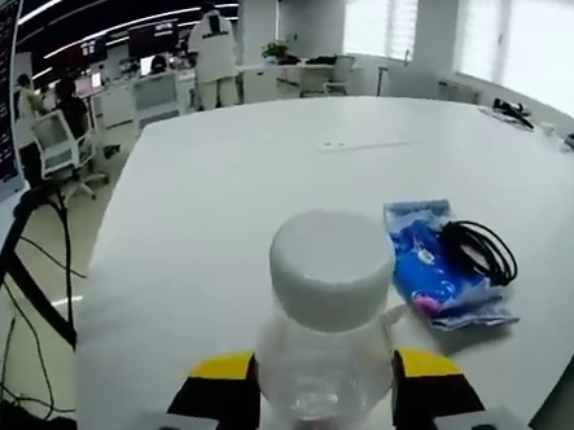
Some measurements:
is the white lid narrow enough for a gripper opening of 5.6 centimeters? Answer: Yes.
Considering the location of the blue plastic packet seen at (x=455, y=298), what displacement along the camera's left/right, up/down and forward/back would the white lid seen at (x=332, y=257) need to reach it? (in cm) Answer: Right 12.2 centimeters, down 5.7 centimeters, forward 17.0 centimeters.
